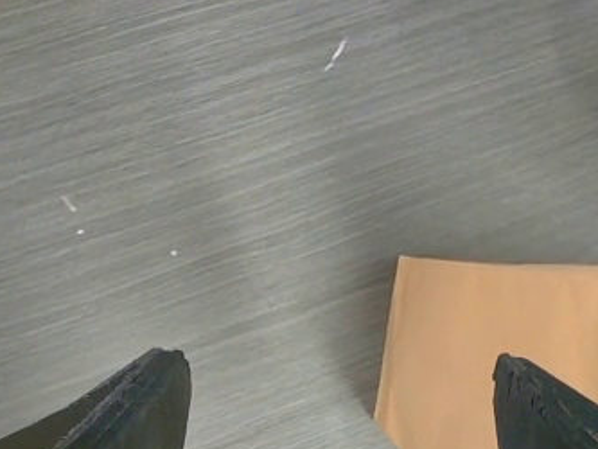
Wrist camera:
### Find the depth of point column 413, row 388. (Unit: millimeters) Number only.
380

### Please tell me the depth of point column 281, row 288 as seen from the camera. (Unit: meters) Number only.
0.447

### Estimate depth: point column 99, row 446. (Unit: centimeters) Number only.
9.6

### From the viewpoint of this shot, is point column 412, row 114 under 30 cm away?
No

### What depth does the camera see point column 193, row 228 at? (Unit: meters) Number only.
0.441

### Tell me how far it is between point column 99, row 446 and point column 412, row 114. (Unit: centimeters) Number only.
38.9

